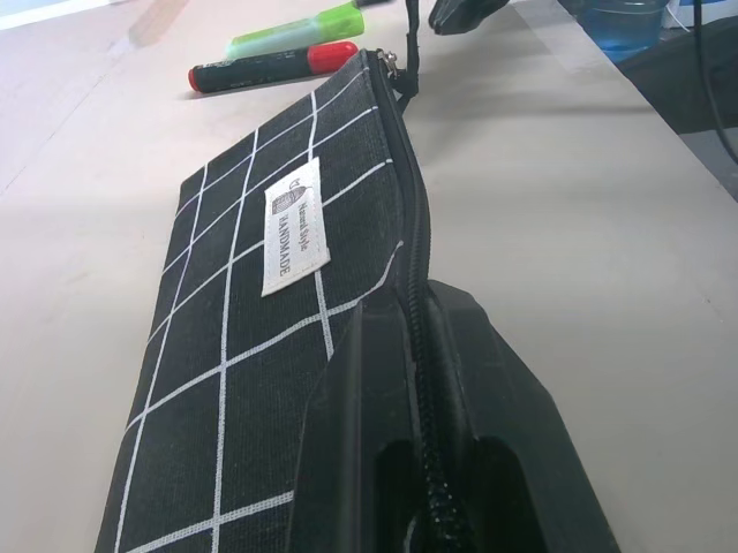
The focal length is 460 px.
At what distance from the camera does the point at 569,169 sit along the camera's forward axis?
201 mm

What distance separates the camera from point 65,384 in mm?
183

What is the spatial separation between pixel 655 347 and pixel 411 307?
97mm

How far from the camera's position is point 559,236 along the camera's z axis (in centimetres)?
17.6

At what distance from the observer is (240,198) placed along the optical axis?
0.638ft

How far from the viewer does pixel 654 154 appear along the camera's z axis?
0.646 ft

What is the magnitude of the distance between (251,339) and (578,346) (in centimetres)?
10.1

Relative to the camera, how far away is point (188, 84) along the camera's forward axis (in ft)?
1.183

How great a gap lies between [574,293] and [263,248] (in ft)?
0.362

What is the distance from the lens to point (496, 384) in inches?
2.49

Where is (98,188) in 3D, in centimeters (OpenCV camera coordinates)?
(-17.0, -5.6, 28.4)

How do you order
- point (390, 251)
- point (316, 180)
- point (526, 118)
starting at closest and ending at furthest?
point (390, 251) < point (316, 180) < point (526, 118)

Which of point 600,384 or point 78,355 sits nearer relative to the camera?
point 600,384

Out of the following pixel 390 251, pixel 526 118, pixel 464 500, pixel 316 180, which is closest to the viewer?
pixel 464 500

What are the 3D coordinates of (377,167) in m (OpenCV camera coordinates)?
(0.003, -0.033, 0.139)

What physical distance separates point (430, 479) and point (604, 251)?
13.5cm

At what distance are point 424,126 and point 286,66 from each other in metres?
0.125

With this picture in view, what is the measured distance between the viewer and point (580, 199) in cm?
18.7

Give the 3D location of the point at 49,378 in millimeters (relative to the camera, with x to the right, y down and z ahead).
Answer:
(-133, 42, 188)

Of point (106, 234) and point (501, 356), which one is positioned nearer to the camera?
point (501, 356)

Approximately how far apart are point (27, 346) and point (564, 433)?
231 mm

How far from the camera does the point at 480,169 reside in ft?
0.697
